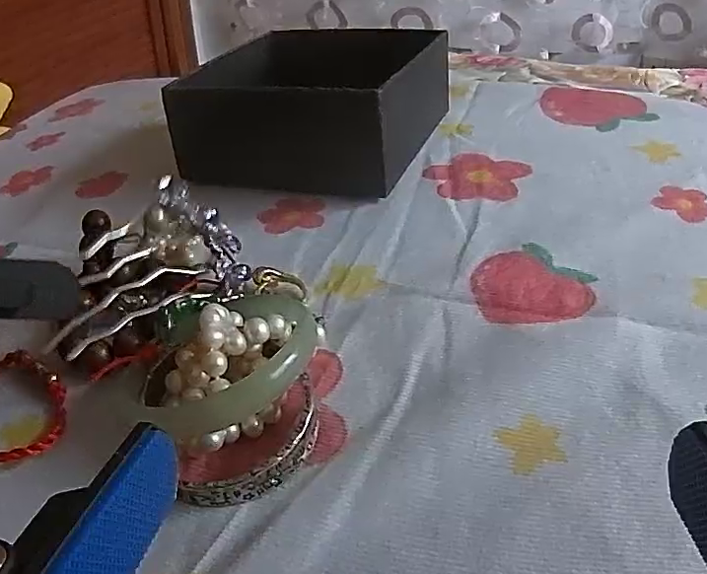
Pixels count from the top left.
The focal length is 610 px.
Operator: Would pixel x=43, y=63 be farther from the viewpoint than pixel x=536, y=409? Write 1 for yes and 0 for no.
Robot: 1
Operator: Would pixel x=505, y=472 be farther from the viewpoint than pixel x=133, y=329? Write 1 for yes and 0 for no.
Robot: 0
Operator: Would pixel x=296, y=222 be farther from the viewpoint than pixel x=252, y=480? Write 1 for yes and 0 for no.
Robot: 1
Operator: Find the depth of pixel x=361, y=502. Roughly is fine. Tell me briefly.
Robot: The distance between the lens and pixel x=361, y=502 is 16 cm.
